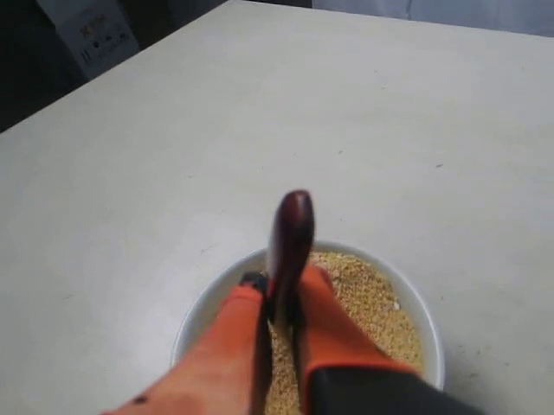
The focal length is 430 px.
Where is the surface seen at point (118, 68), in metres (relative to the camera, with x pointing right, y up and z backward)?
(-0.236, 0.182, -0.643)

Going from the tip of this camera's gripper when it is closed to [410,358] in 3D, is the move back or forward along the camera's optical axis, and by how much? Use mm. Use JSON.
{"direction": "forward", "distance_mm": 75}

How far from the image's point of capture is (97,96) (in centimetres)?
58.8

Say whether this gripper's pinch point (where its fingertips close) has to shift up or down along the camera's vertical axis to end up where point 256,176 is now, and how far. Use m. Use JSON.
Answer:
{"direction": "up", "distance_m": 0.046}

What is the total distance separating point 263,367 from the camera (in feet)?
0.236

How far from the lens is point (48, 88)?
4.987 feet

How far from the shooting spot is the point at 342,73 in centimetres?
49.5

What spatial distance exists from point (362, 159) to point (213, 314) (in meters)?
0.205

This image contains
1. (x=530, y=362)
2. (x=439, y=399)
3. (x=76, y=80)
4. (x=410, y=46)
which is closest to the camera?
(x=439, y=399)

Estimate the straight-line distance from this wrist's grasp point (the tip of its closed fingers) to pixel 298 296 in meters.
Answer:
0.024

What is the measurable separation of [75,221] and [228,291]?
0.742 ft

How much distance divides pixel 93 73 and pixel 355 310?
1.348 m

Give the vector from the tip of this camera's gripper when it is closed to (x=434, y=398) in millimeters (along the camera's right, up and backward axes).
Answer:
(21, 4, 60)

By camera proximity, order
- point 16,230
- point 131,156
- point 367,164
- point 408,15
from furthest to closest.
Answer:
point 408,15 > point 131,156 > point 16,230 > point 367,164

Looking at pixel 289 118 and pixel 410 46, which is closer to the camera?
pixel 289 118

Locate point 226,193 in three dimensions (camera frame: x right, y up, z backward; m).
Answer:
(-0.045, -0.003, -0.383)

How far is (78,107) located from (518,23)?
1.991 feet

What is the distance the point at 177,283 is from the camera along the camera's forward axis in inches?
12.60

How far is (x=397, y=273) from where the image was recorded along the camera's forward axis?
8.79 inches

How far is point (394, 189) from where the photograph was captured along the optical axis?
34.2 centimetres

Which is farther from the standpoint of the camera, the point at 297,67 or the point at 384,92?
the point at 297,67

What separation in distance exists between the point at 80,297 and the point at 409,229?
9.98 inches

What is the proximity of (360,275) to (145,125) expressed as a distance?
358 mm

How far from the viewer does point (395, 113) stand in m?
0.416

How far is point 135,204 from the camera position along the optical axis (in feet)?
1.310

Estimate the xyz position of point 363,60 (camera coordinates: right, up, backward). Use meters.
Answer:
(0.103, 0.154, -0.506)

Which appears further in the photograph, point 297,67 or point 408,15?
point 408,15
